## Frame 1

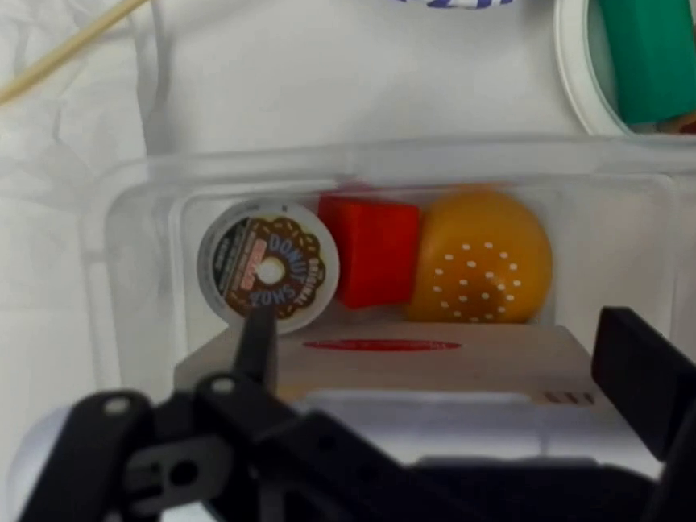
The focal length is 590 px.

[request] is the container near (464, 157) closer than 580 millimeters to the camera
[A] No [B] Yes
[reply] B
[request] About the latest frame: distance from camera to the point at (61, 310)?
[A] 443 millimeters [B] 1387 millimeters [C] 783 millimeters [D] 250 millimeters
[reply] D
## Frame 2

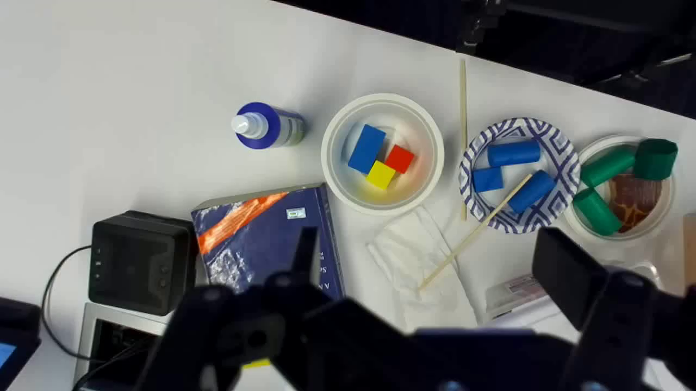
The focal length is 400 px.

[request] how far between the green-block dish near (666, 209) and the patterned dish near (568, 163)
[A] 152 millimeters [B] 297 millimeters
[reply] A
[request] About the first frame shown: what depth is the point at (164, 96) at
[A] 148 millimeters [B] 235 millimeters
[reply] B
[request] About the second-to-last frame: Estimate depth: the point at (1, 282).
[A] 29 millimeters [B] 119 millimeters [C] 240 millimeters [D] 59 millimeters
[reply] C
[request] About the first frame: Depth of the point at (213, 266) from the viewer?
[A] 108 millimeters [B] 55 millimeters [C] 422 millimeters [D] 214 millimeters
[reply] D
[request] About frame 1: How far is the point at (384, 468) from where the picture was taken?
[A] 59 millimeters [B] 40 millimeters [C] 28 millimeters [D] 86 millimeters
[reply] D
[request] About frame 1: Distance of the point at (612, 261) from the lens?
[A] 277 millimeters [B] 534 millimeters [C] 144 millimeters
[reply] A
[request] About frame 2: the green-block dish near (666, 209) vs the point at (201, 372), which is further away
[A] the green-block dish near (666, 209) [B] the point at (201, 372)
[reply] A
